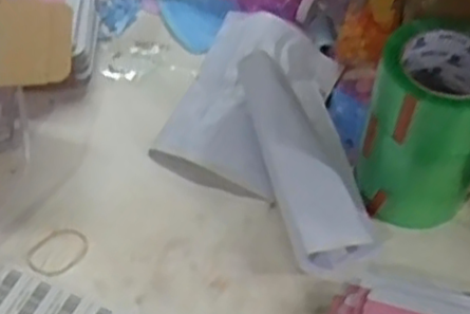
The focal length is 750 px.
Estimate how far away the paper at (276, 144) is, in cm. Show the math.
Edge pixels: (179, 102), (376, 248)
Actual span ≈ 23.5 cm
Apparent span = √((376 - 179)² + (248 - 102)²) = 245 px
Distance from the camera = focal length · actual span / apparent span = 750 · 23.5 / 245 = 71.9 cm
